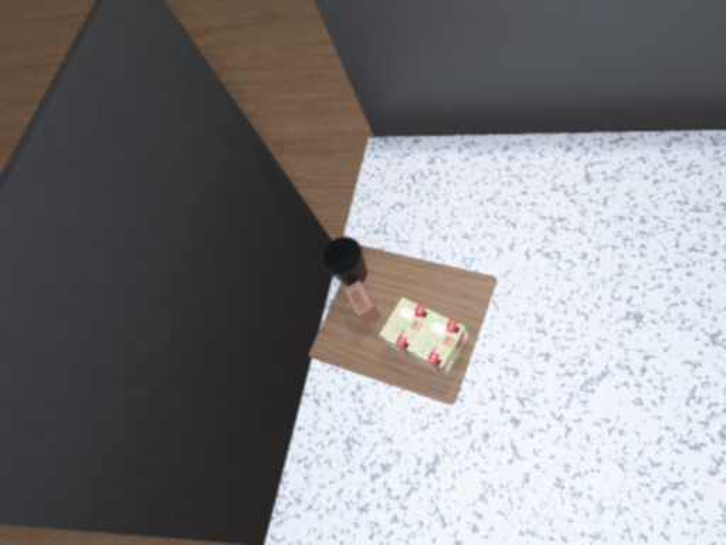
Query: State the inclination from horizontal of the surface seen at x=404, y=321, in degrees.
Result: 0°.
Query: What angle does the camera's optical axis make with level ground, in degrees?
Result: 58°.
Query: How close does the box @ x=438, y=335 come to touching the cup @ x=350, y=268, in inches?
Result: 4 inches.
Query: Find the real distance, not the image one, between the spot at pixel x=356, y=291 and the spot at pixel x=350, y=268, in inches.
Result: 3 inches.
